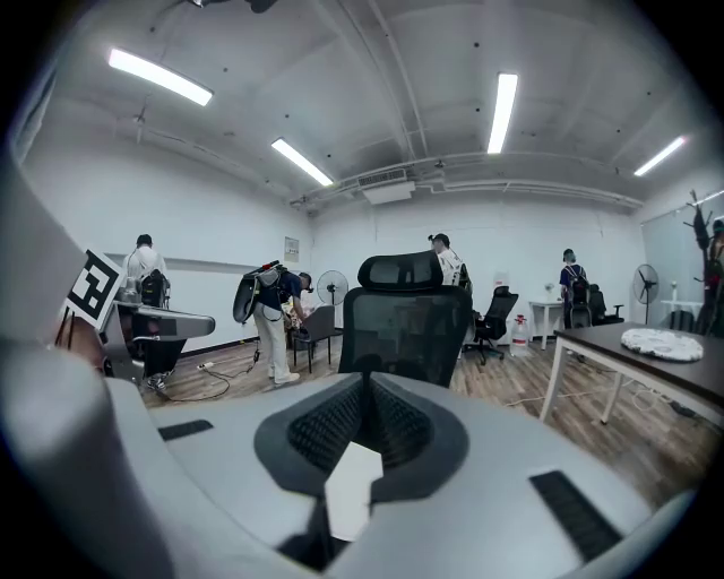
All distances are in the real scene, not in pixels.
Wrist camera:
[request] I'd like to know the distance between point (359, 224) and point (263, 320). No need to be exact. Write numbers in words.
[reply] Two hundred ninety-one centimetres
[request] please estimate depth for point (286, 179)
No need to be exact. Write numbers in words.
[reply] Two hundred eighty-four centimetres
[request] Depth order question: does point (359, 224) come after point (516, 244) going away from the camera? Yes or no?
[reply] Yes
